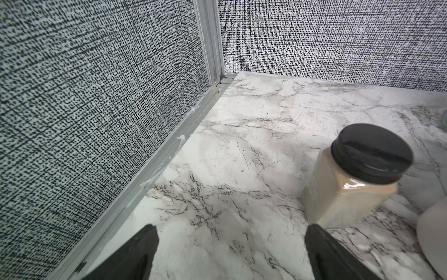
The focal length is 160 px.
| left-right and up-down from the tool axis to the black lid near [358, 174] | right 85 mm; up 24 mm |
| the black lid near [358, 174] depth (from camera) | 103 mm |
